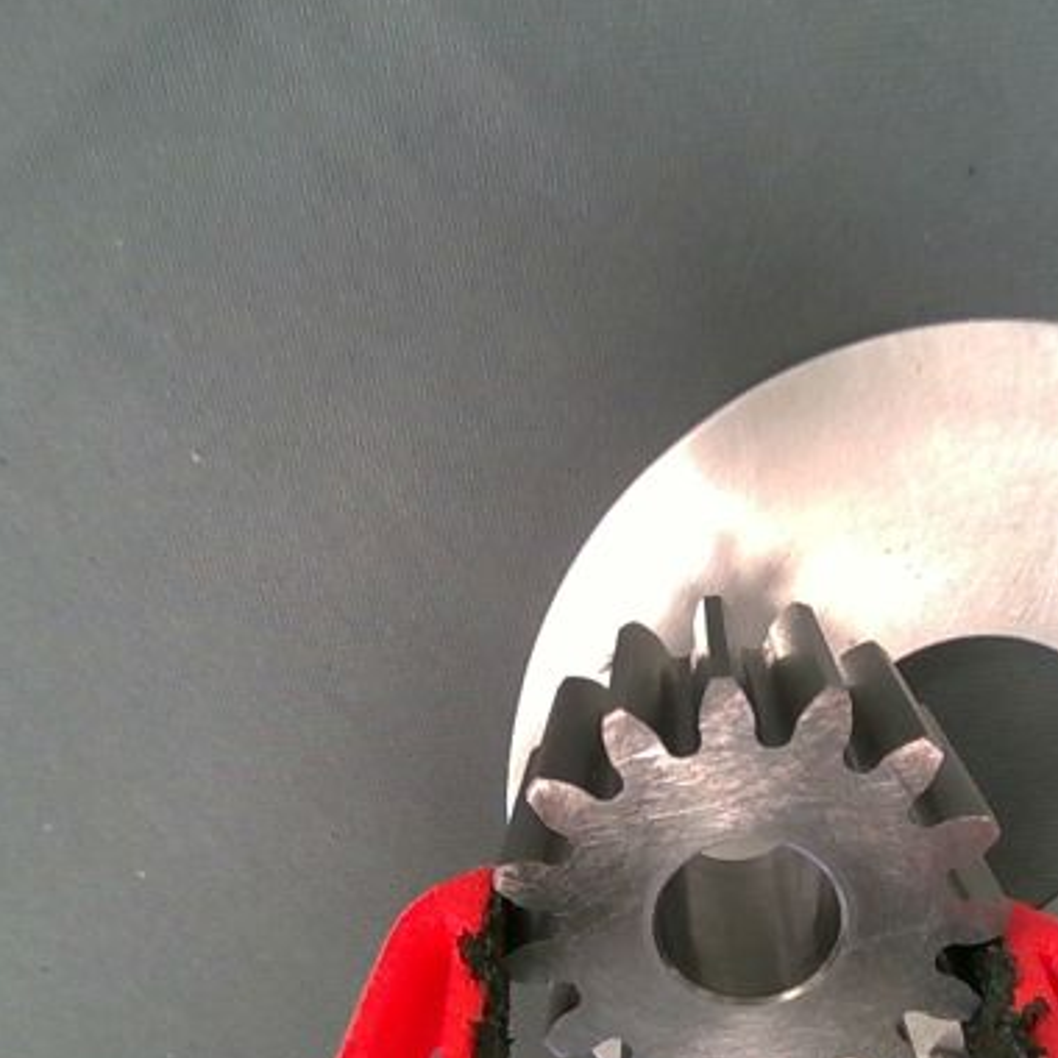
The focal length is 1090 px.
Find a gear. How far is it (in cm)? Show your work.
Location: (689, 828)
Opposite edges: (523, 796), (989, 938)
Size in pixels = √((989 - 523)² + (938 - 796)²) = 487 px
Physical size ≈ 3.9 cm
Depth = focal length · physical size / size in pixels = 1090 · 3.9 / 487 = 8.7 cm
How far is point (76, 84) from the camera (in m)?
0.133
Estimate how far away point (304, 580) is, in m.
0.150
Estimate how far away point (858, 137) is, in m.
0.137
